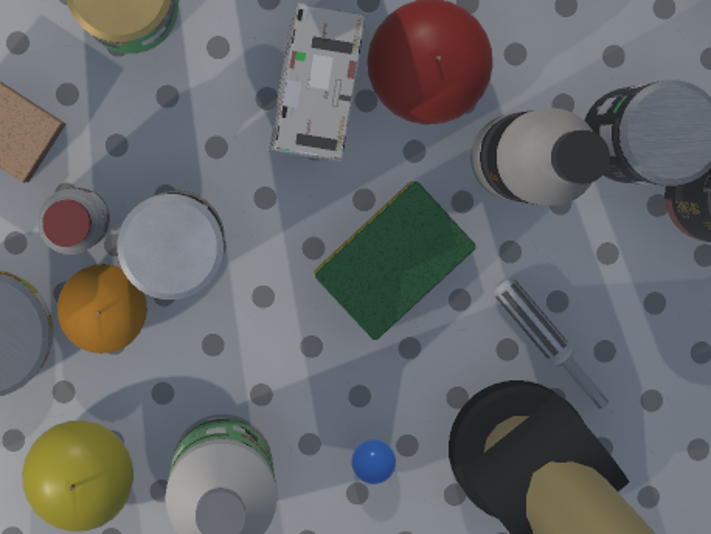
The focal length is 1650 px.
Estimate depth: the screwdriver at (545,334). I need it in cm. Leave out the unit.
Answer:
114.7
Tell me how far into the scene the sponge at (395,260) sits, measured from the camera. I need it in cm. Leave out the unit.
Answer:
112.3
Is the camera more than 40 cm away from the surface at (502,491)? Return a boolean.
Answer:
true
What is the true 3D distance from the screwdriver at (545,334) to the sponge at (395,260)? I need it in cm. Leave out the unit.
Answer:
11.9
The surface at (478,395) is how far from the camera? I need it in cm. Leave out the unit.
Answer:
115.1
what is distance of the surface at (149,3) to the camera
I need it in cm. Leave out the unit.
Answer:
101.0
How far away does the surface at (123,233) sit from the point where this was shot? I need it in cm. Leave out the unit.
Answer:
101.9
